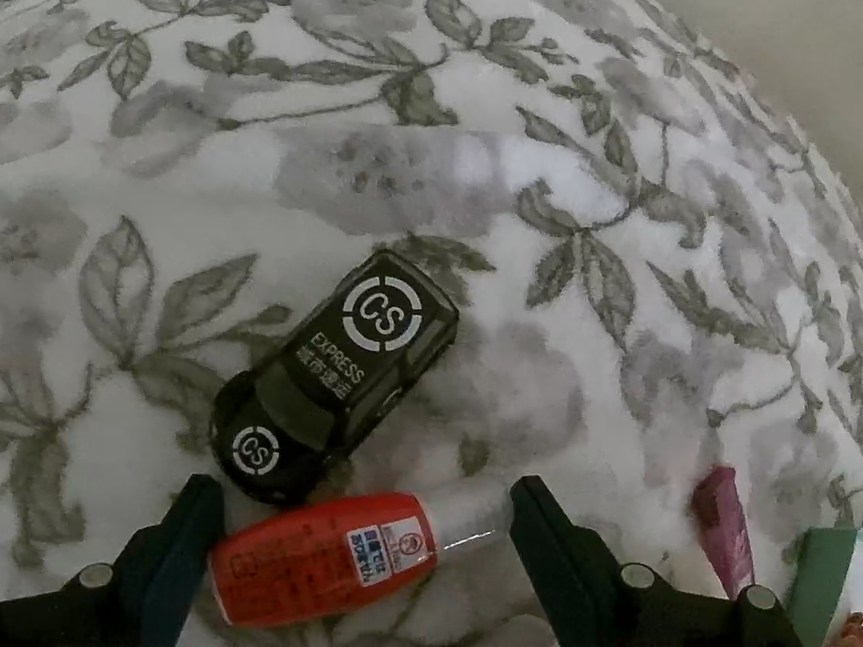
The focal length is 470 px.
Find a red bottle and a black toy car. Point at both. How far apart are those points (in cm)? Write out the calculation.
Red bottle: at (332, 557), depth ≈ 9.7 cm
Black toy car: at (285, 419), depth ≈ 10.6 cm
Gap across the image ≈ 3.1 cm
Depth gap = 10.6 − 9.7 = 0.9 cm
Distance = √(gap across the image² + depth gap²) = √(3.1² + 0.9²) = 3.2 cm
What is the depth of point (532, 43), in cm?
17.5
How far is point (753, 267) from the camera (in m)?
0.155
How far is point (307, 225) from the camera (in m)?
0.138
